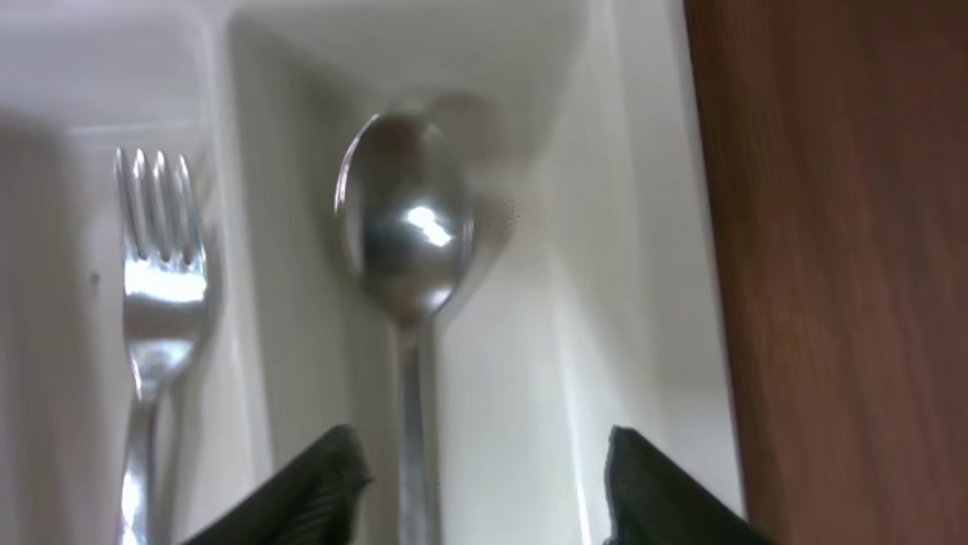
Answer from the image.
Answer: to be horizontally centred in the photo, the fork seen at (159, 305) moves right.
The metal spoon seen at (406, 227) is placed, relative to the fork seen at (159, 305), to the right in this shot.
